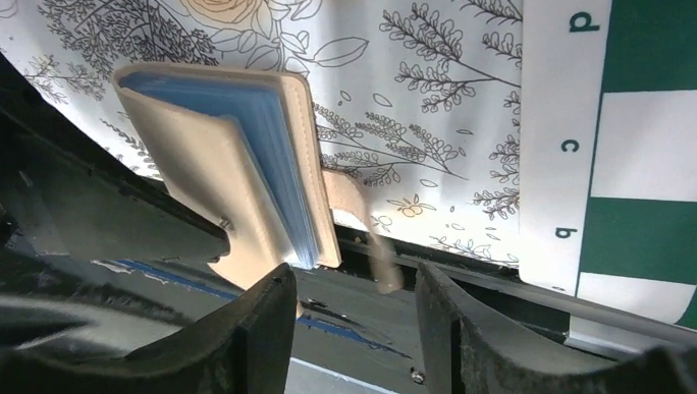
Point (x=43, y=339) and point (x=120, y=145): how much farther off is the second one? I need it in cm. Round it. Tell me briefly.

Depth difference is 9 centimeters.

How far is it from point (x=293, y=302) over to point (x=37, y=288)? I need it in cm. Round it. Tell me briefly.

7 centimeters or so.

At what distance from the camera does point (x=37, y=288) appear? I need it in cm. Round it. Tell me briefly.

Depth: 12 centimeters.

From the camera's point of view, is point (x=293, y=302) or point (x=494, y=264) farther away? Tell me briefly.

Point (x=494, y=264), it's more distant.

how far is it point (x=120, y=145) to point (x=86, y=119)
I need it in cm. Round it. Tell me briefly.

roughly 2 centimeters

